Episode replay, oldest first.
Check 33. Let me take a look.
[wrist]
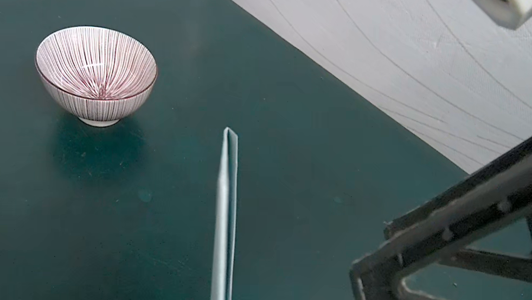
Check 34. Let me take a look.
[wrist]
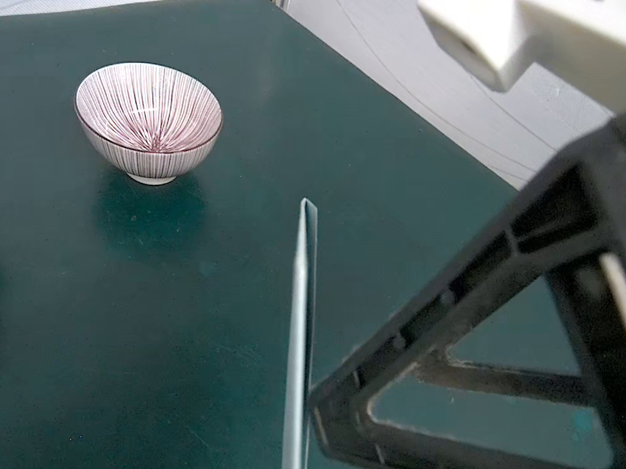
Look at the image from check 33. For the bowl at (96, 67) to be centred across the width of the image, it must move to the right.
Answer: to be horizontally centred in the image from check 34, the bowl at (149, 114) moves right.
